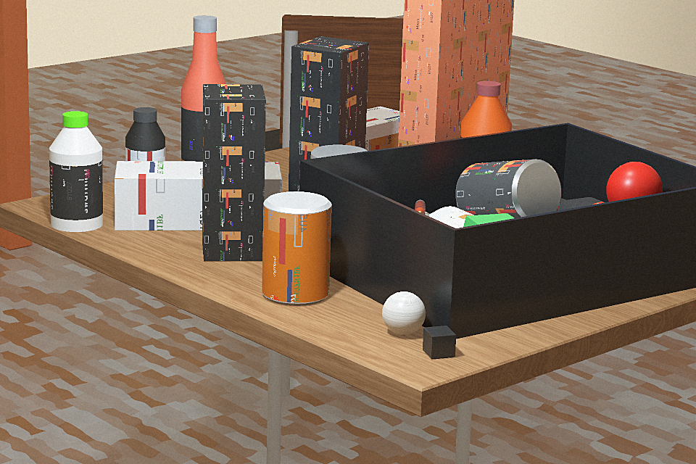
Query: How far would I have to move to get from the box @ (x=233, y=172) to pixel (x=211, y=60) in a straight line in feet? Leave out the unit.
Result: 1
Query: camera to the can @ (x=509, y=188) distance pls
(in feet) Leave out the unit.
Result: 7
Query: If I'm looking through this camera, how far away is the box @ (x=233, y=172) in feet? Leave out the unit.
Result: 7
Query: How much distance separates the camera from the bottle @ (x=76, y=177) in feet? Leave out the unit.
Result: 7
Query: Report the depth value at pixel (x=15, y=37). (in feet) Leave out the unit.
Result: 15
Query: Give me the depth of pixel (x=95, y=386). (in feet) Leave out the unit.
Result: 13
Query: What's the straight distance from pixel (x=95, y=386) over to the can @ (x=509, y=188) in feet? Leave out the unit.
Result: 7
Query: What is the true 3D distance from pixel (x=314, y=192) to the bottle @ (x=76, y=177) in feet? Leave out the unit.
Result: 1
